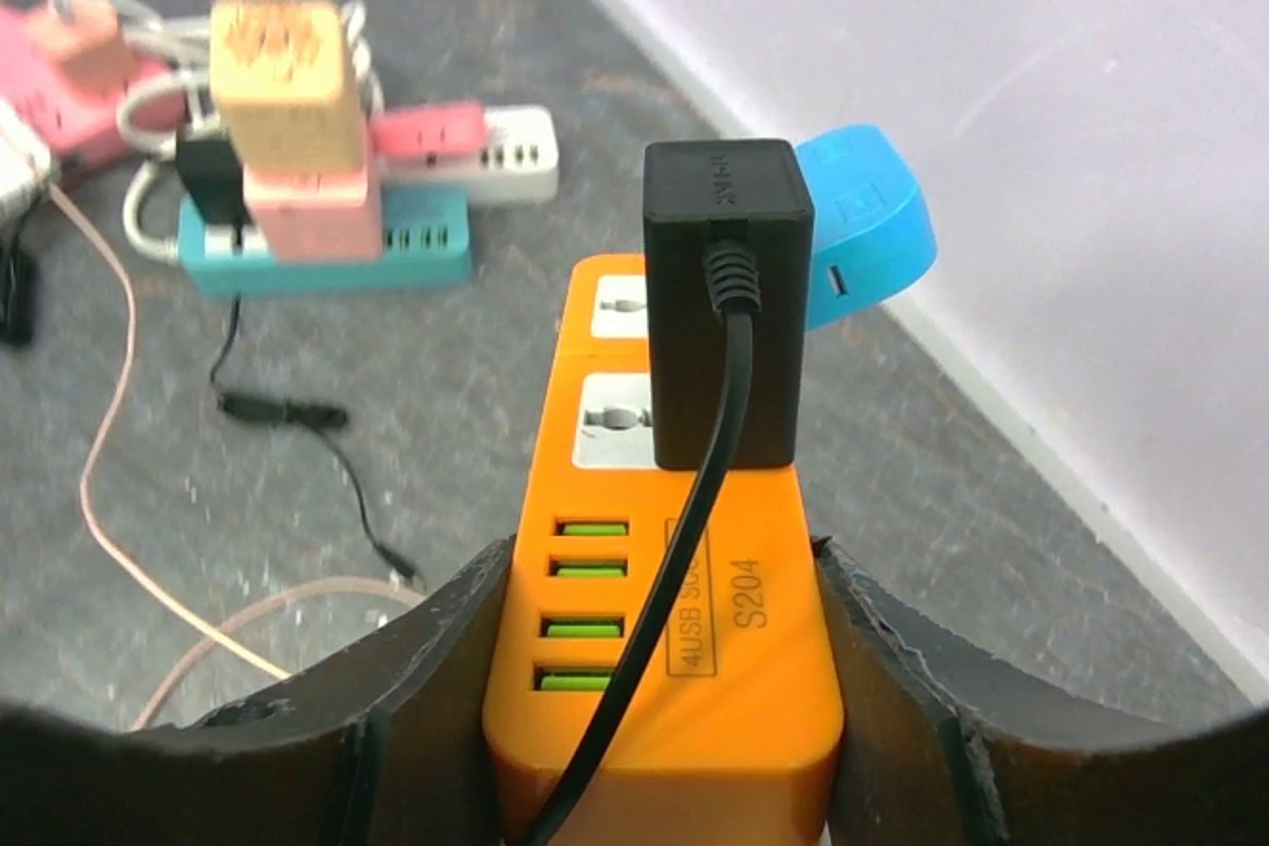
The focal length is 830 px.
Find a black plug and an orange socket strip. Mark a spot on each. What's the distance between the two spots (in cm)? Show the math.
Black plug: pixel (728, 192), depth: about 12.5 cm
Orange socket strip: pixel (699, 818), depth: about 10.8 cm
Difference in the image plane: about 8.7 cm
Depth difference = 12.5 - 10.8 = 1.7 cm
Distance = sqrt(difference in the image plane^2 + depth difference^2) = sqrt(8.7^2 + 1.7^2) = 8.9 cm
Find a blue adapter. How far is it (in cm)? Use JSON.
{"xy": [873, 224], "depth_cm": 16.0}
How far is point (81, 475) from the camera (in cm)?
43.4
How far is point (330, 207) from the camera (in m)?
0.42
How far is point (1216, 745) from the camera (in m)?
0.04
